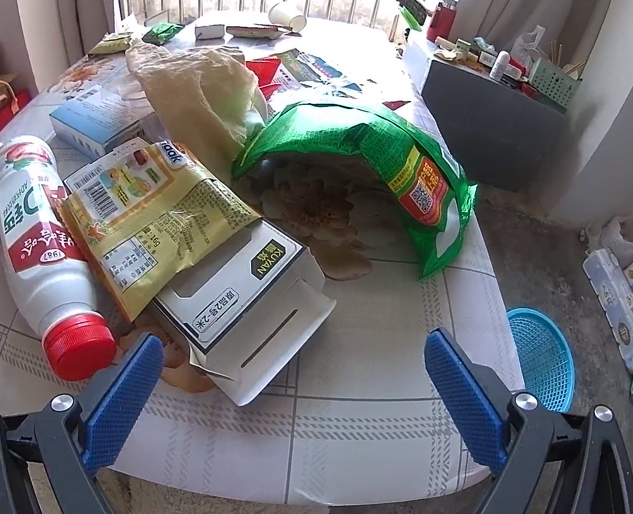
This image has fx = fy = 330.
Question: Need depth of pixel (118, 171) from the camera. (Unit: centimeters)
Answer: 16.6 centimeters

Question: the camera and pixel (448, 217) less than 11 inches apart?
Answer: yep

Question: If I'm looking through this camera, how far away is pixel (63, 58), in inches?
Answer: 32.0 inches

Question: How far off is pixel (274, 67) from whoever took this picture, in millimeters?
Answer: 324 millimeters

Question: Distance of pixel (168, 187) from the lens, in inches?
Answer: 6.8 inches

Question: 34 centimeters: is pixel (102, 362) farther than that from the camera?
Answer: nope

